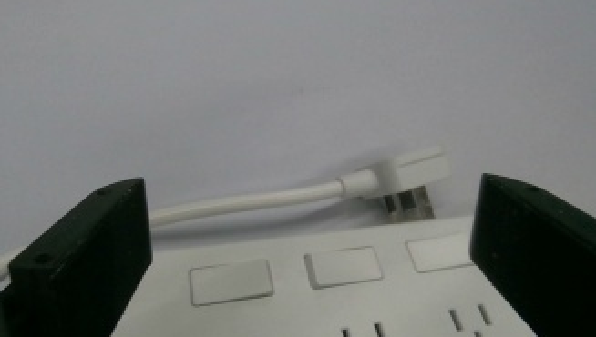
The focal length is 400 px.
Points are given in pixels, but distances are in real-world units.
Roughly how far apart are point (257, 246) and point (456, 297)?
8.0 cm

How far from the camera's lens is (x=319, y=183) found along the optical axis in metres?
0.21

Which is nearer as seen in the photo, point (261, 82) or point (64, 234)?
point (64, 234)

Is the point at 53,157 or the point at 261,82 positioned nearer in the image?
the point at 53,157

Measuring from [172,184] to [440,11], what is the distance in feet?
0.85

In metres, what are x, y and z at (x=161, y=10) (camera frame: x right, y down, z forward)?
(-0.094, -0.109, 0.265)

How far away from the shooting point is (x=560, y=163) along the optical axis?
24.9 centimetres

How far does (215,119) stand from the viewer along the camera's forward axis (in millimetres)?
219

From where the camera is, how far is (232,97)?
230 mm

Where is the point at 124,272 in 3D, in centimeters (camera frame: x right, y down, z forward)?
(-3.7, 2.2, 8.2)

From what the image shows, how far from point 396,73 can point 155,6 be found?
17.0 cm

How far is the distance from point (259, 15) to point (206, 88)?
3.28 inches

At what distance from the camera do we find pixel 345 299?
0.487 feet

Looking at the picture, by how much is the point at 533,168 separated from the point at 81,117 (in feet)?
0.85

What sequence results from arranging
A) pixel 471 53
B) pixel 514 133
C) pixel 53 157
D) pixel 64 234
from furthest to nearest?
pixel 471 53 → pixel 514 133 → pixel 53 157 → pixel 64 234

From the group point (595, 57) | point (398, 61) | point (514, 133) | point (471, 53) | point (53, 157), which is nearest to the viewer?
point (53, 157)

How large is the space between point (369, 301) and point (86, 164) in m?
0.15

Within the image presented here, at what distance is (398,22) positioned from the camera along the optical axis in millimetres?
306

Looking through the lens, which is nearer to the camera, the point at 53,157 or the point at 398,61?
the point at 53,157

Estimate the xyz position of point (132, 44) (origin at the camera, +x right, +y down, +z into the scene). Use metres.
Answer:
(-0.104, -0.078, 0.241)

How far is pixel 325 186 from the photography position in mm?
179

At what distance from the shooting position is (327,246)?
0.16m

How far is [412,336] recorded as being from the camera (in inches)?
5.75
